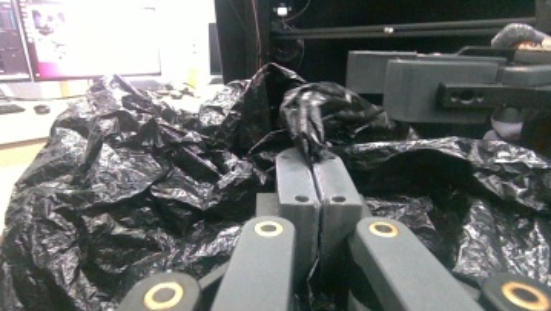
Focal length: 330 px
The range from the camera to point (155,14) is 174 cm.
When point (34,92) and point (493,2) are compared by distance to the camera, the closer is point (493,2).
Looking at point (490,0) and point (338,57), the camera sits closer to point (490,0).
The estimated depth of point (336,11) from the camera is 134 cm.
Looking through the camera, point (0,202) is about 121 cm away.
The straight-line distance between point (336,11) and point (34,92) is 168 cm.
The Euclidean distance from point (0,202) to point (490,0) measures 176 cm.
